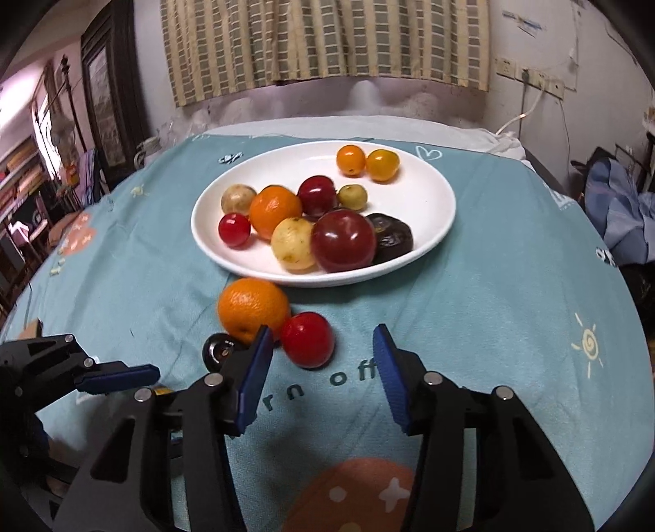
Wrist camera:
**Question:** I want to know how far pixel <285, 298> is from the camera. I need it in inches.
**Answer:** 5.8 inches

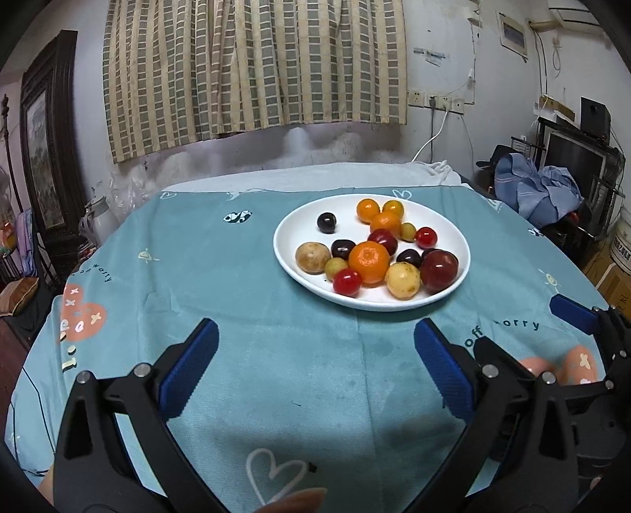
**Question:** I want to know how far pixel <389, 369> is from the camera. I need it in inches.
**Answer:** 7.2 inches

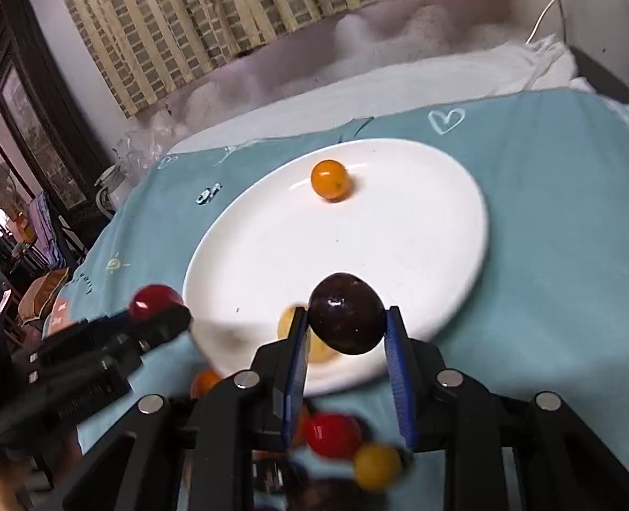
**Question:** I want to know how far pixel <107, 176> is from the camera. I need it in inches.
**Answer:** 37.5 inches

